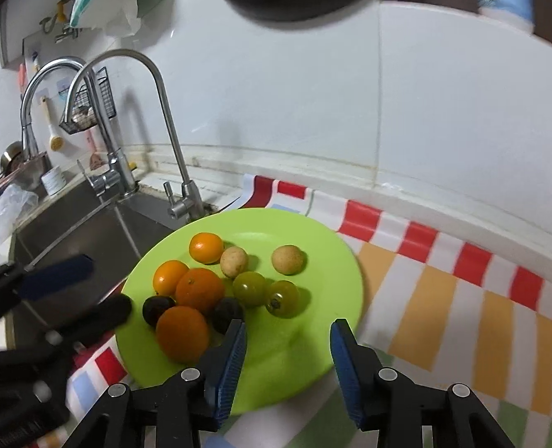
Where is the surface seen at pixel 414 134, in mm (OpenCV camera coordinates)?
(133, -92, 214)

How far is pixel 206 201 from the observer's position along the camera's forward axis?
380 millimetres

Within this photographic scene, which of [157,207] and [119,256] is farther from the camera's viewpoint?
[157,207]

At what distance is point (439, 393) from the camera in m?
0.06

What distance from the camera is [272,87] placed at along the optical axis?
0.924 feet

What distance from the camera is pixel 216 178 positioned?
1.363ft

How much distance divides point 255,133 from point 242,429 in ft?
1.10

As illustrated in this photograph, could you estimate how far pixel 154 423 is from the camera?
0.184 ft

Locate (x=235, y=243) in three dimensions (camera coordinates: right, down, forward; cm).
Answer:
(-4.3, 2.0, 26.8)

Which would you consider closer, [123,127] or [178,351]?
[178,351]

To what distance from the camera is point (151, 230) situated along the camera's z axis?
367 millimetres

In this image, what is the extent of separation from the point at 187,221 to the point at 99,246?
0.579 feet

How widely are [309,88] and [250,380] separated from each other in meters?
0.28

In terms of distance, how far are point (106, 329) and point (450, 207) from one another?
302mm

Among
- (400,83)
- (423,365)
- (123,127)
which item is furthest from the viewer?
(123,127)

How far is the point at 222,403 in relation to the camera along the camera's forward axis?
0.06 m

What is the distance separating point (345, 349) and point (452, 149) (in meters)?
0.22

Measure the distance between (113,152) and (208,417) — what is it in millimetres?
552

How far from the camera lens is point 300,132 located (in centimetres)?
29.7

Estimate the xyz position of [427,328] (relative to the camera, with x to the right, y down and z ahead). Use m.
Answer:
(0.120, 0.080, 0.164)

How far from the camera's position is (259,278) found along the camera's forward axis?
0.650 feet

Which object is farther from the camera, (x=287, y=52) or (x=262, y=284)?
(x=287, y=52)

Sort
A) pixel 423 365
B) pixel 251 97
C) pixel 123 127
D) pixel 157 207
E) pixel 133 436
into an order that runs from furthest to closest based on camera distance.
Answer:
pixel 123 127 → pixel 157 207 → pixel 251 97 → pixel 423 365 → pixel 133 436
